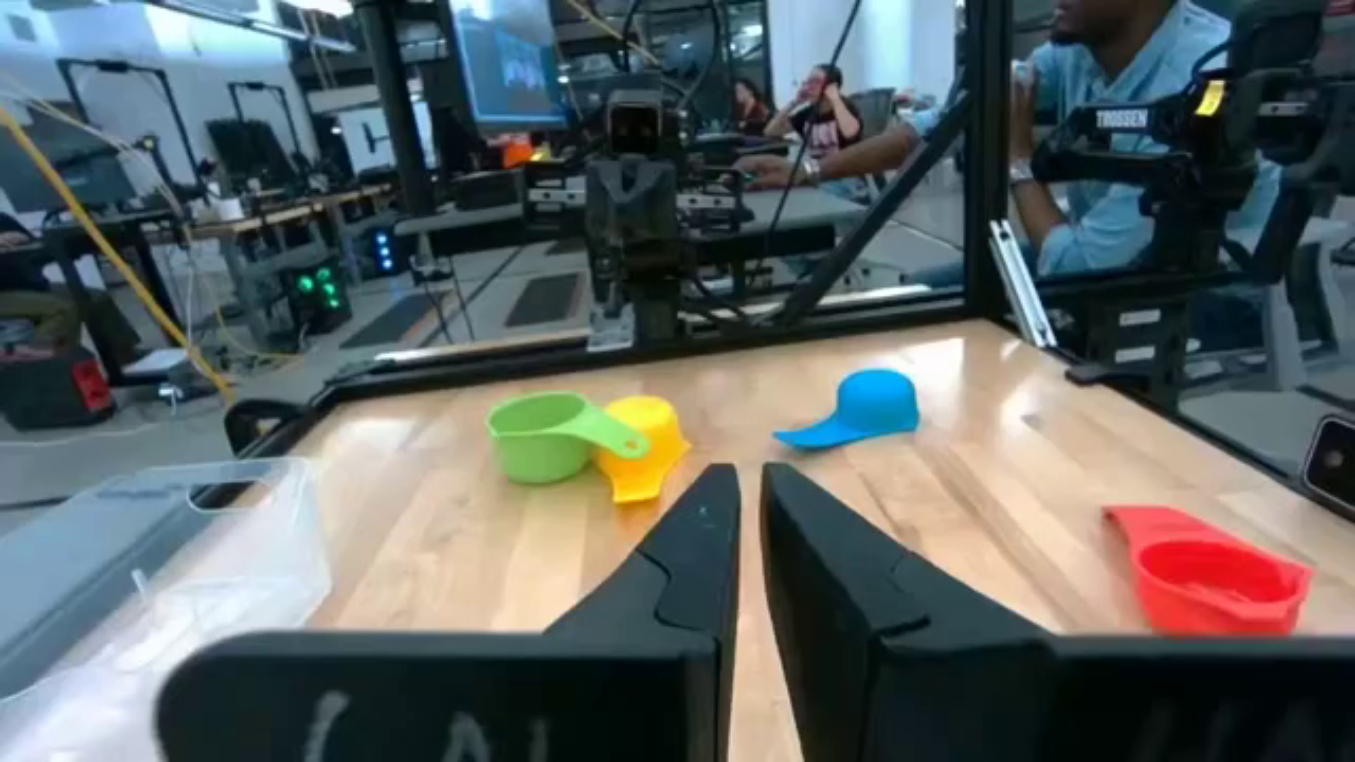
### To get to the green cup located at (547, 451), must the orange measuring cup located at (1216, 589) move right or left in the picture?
left

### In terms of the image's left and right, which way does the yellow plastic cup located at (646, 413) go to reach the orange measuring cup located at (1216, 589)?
right

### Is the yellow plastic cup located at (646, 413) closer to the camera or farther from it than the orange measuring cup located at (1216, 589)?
farther

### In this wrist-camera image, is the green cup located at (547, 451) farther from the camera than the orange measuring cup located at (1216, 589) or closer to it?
farther

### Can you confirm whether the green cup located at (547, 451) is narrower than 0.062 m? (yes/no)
no

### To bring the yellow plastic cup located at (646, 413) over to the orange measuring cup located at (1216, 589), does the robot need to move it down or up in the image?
down

